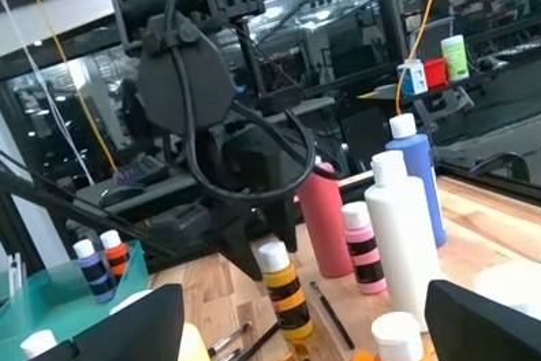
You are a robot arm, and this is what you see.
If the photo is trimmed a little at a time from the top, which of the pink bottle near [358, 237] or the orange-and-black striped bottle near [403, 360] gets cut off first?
the pink bottle

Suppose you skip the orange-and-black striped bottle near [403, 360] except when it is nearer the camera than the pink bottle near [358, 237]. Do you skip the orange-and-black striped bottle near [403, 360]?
no

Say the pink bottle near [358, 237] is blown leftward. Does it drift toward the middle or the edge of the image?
the middle

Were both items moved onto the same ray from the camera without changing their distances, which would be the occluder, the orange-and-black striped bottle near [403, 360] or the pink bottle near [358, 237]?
the orange-and-black striped bottle

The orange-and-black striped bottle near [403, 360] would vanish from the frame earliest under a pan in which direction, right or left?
left

